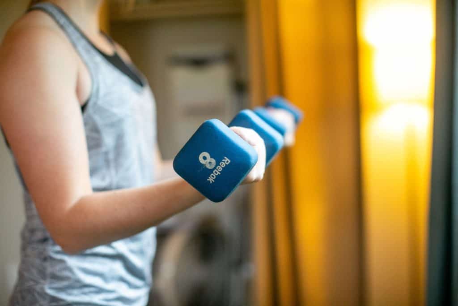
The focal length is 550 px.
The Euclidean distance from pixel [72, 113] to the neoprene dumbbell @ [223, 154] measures 0.193 metres.
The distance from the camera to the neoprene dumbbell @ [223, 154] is 0.617 metres.
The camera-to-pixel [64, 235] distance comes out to 0.653 metres.
